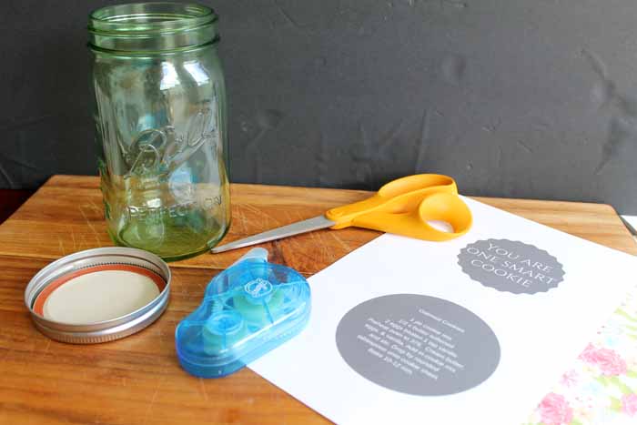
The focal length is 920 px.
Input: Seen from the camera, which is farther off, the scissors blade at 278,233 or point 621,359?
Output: The scissors blade at 278,233 is the more distant one.
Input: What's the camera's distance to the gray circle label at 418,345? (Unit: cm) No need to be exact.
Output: Close to 51 cm.
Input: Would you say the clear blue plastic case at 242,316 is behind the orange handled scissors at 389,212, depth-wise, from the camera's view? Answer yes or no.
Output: no
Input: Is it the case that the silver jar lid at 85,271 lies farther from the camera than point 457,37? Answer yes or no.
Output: no
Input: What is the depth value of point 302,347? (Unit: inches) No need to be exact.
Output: Close to 20 in.
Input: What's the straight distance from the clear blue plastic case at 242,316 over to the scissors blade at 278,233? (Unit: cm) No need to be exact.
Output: ~12 cm
